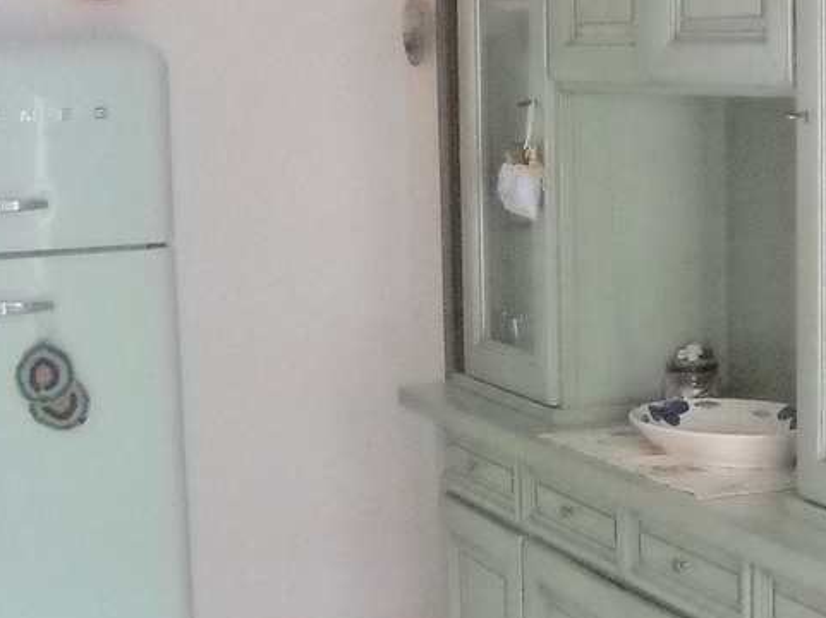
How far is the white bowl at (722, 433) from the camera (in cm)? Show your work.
Edge pixels: (629, 421), (795, 427)
Real span: about 29.3 cm
Span in pixels = sqrt((795 - 629)^2 + (427 - 421)^2) = 166 px
Focal length: about 2080 px
Distance = focal length * real span / span in pixels = 2080 * 29.3 / 166 = 367.1 cm
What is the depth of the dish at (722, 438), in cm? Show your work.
Edge pixels: (629, 421), (795, 427)
Real span: about 29.3 cm
Span in pixels = sqrt((795 - 629)^2 + (427 - 421)^2) = 166 px
Distance = focal length * real span / span in pixels = 2080 * 29.3 / 166 = 367.1 cm
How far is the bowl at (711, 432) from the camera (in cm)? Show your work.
Edge pixels: (630, 422), (795, 422)
Real span: about 29.2 cm
Span in pixels = 795 - 630 = 165 px
Distance = focal length * real span / span in pixels = 2080 * 29.2 / 165 = 368.1 cm
